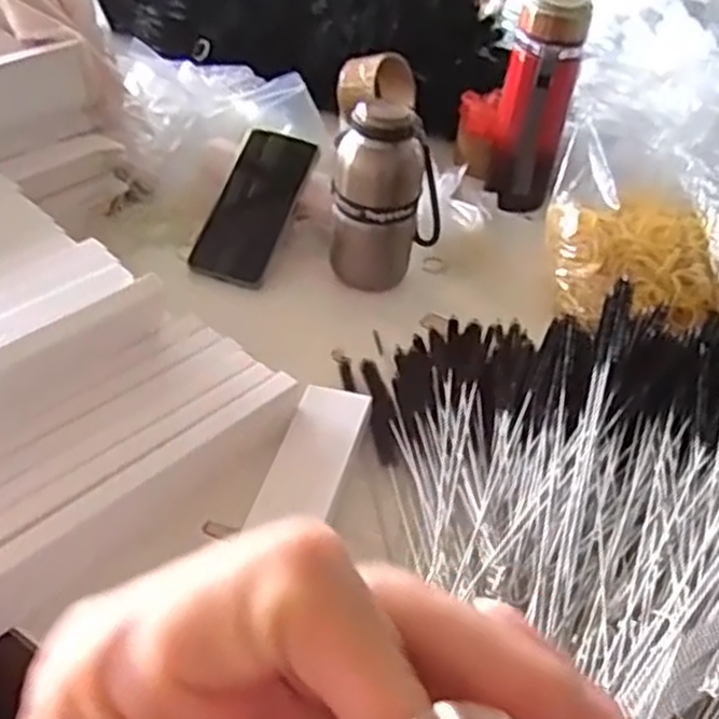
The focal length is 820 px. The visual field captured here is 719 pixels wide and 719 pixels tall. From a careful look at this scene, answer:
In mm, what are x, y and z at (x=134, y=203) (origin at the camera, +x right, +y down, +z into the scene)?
(-225, -156, 832)

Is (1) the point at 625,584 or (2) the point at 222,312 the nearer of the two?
(1) the point at 625,584

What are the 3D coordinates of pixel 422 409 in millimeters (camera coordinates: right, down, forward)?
(47, 38, 624)

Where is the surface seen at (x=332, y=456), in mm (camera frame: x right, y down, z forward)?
(-19, 68, 577)

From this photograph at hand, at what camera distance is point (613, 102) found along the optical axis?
858 millimetres

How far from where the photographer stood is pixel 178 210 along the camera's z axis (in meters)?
0.829

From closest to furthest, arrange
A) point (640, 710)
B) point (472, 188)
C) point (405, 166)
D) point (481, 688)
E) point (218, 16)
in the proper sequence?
point (481, 688) < point (640, 710) < point (405, 166) < point (472, 188) < point (218, 16)

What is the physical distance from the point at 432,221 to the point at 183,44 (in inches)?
17.21

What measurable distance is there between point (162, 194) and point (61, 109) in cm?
12.6

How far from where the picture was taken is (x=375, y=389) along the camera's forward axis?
25.69 inches

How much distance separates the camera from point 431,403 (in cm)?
62.6

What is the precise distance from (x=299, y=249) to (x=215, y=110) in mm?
160

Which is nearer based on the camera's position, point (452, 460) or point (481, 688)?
point (481, 688)

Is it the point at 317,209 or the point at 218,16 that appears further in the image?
the point at 218,16

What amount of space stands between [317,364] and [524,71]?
1.198ft

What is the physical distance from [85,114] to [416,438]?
44.6cm

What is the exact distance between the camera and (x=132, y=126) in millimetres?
831

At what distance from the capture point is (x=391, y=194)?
0.709m

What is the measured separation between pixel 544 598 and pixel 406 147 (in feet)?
1.293

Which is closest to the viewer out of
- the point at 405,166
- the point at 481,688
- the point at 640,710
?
the point at 481,688

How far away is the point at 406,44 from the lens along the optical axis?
0.932 m

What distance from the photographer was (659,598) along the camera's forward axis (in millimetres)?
452

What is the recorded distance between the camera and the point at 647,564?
1.549ft
